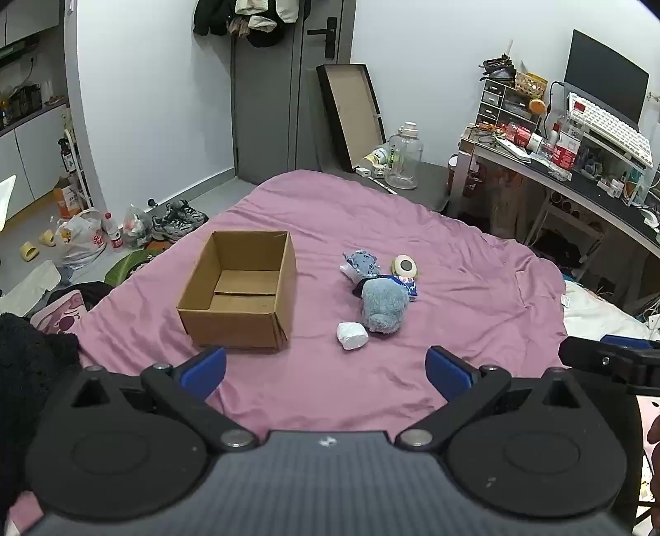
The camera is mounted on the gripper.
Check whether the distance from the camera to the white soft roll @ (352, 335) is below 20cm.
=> nope
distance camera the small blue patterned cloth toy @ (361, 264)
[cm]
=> 53.7cm
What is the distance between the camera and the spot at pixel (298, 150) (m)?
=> 1.597m
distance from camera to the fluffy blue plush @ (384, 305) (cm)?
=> 47.5cm
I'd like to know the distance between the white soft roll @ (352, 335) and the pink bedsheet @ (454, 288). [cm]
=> 27.7cm
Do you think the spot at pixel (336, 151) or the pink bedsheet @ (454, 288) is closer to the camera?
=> the pink bedsheet @ (454, 288)
